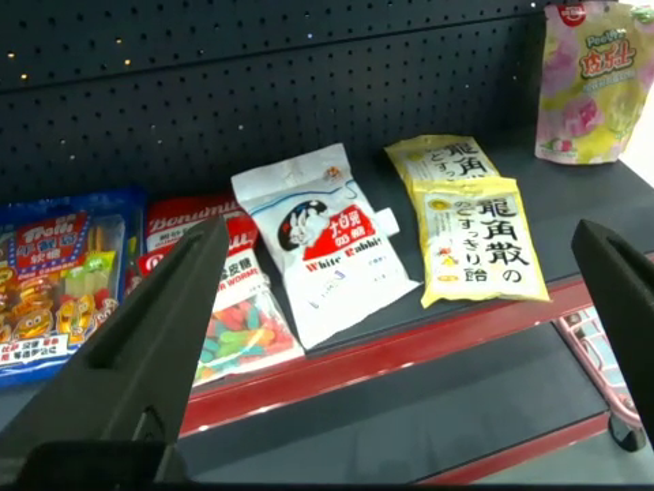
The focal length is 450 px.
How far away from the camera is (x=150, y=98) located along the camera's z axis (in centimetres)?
52.4

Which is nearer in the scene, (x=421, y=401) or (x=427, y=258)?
(x=427, y=258)

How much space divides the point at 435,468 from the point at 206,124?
2.065ft

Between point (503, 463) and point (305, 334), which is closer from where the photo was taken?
point (305, 334)

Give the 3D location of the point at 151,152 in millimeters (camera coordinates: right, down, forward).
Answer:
(-210, -113, 566)

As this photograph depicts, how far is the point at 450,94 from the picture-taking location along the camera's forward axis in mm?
611

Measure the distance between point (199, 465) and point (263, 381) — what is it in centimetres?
42.1

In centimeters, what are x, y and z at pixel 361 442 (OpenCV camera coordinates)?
(6.1, 33.4, 75.0)

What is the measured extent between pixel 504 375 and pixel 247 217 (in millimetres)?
586

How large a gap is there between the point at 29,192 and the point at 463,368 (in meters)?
0.724

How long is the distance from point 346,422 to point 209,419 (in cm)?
40.0

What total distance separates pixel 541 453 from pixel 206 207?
0.703 meters

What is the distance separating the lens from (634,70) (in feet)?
1.796

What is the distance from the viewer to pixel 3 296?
476 mm

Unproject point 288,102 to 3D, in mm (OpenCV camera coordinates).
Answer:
(-46, -177, 566)

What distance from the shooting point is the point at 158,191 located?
23.82 inches

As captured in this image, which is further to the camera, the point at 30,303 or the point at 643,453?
the point at 643,453

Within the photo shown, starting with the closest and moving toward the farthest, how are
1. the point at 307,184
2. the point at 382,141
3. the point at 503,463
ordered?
the point at 307,184 → the point at 382,141 → the point at 503,463

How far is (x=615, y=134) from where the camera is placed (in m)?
0.574

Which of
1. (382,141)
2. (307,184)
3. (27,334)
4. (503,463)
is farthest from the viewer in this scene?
(503,463)

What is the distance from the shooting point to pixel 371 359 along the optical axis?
0.449 metres

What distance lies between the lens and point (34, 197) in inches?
22.35

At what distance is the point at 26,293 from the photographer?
1.554 ft
